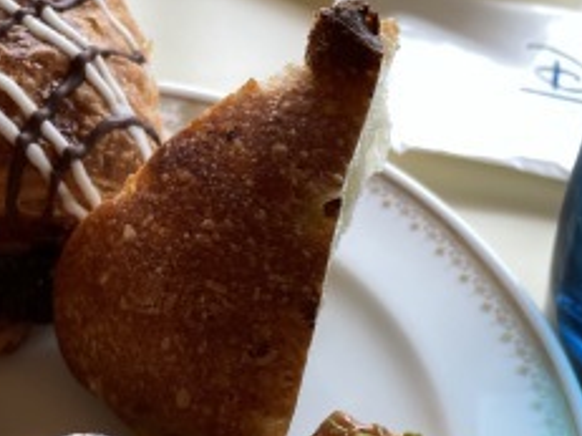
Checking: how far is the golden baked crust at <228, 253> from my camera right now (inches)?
About 17.1 in.

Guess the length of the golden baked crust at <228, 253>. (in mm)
About 100 mm.

